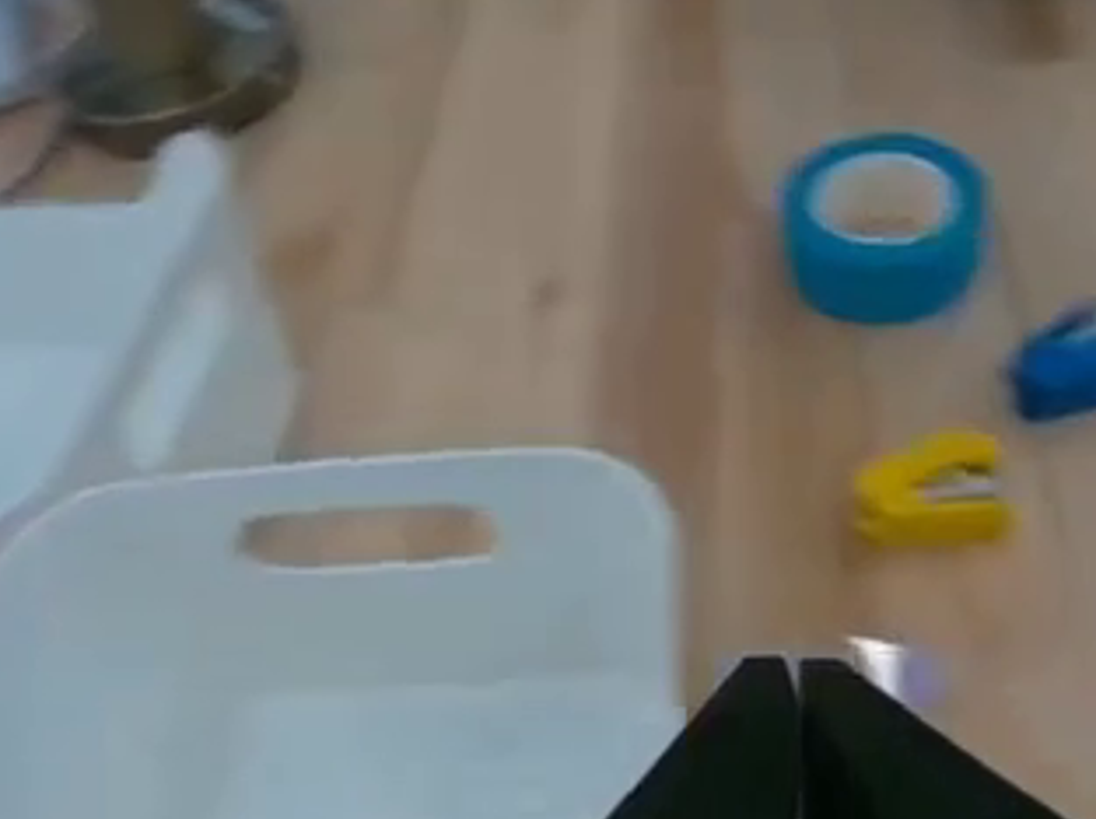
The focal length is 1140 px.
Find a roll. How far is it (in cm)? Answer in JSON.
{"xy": [884, 211], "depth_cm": 34.5}
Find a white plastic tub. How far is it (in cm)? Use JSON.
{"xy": [61, 323], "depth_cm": 36.6}
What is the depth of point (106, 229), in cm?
33.3
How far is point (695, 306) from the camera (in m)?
0.361
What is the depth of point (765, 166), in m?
0.401
